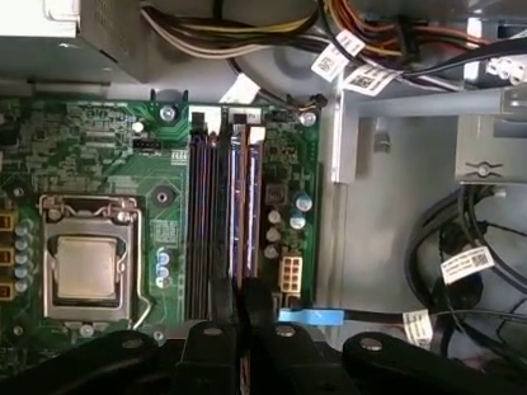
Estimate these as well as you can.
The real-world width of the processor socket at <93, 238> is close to 4.8 centimeters.
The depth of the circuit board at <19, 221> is 26.0 centimeters.
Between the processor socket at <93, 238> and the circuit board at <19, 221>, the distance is 4.0 centimeters.
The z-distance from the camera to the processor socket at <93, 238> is 25.9 centimeters.
